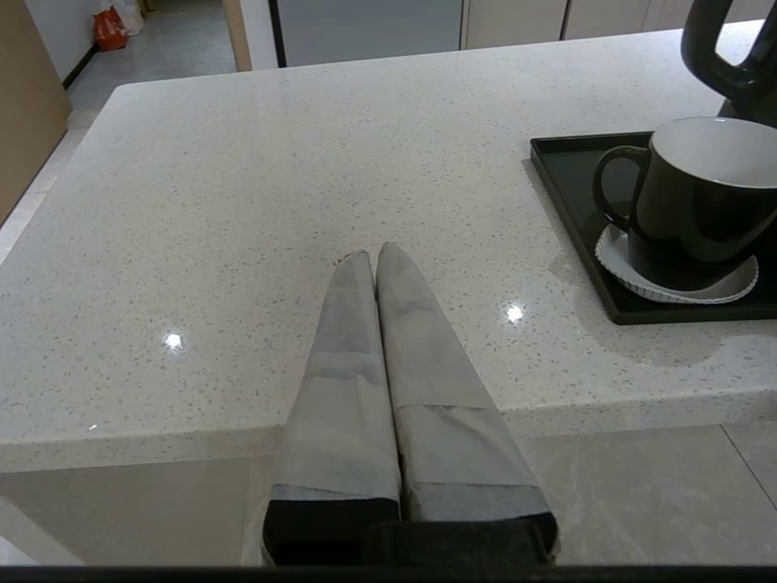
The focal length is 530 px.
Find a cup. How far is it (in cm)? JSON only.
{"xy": [725, 167], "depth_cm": 33.7}
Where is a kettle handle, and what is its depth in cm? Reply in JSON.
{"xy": [743, 82], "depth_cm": 39.3}
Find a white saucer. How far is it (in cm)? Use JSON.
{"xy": [729, 290], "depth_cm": 36.7}
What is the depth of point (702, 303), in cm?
36.7
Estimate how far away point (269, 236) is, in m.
0.502
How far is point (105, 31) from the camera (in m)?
3.780
